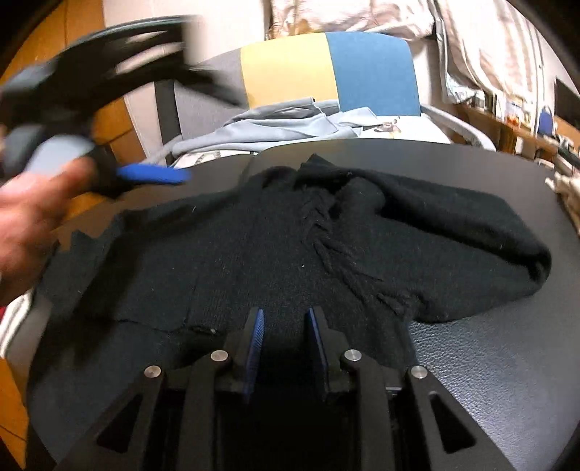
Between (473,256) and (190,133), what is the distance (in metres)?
1.128

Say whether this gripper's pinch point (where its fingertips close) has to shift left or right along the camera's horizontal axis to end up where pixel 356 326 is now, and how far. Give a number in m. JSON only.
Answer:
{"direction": "right", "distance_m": 0.037}

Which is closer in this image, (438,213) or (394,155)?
(438,213)

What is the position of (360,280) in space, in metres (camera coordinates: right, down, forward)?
(0.045, 0.017, 0.127)

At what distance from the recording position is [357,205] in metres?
0.161

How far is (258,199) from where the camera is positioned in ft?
0.689

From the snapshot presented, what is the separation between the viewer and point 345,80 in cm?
67.0

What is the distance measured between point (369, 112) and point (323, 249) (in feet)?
2.388

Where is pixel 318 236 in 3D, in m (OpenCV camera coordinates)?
(0.024, -0.011, 0.161)

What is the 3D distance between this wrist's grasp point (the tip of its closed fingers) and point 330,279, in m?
0.034

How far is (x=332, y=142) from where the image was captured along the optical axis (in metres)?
0.358

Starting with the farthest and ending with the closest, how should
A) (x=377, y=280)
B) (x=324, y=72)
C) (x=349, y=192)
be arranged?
(x=324, y=72)
(x=349, y=192)
(x=377, y=280)

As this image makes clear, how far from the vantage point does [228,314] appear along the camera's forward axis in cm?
13.2

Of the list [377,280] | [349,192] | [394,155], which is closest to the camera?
[377,280]

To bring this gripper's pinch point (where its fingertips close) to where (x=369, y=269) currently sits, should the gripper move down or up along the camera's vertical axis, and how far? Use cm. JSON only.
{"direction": "up", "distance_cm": 2.6}

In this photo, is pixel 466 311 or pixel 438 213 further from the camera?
pixel 438 213

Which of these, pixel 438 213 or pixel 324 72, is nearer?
pixel 438 213

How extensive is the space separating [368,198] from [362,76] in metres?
0.857

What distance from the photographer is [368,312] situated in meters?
0.114

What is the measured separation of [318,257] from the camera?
15.0cm

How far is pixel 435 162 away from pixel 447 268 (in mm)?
237

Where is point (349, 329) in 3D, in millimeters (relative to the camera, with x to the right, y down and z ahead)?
(34, 41, 110)

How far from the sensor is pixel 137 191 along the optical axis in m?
0.411

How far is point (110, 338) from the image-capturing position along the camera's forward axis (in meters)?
0.133

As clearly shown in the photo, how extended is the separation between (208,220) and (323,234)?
0.111 metres

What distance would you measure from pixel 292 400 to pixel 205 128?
107.6cm

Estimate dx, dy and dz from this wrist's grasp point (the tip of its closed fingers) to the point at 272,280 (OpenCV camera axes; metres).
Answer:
(-0.009, -0.018, 0.015)
